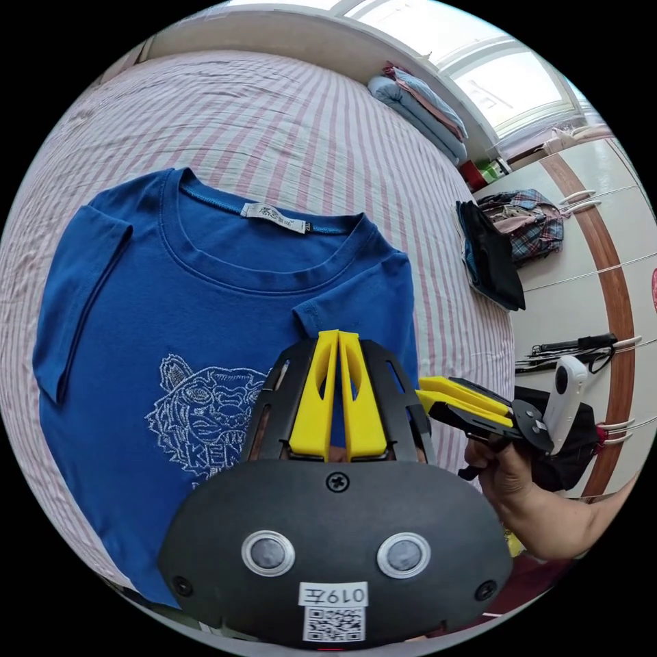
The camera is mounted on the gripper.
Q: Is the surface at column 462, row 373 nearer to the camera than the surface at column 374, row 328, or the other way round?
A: The surface at column 374, row 328
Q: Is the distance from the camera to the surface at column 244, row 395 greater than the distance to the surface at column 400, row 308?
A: No
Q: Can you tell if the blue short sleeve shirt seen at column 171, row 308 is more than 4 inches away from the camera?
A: Yes
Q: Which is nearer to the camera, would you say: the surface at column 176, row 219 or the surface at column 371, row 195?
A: The surface at column 176, row 219
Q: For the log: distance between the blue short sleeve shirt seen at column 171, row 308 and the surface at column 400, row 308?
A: Approximately 19.8 inches
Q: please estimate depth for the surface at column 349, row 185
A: Approximately 19.8 inches
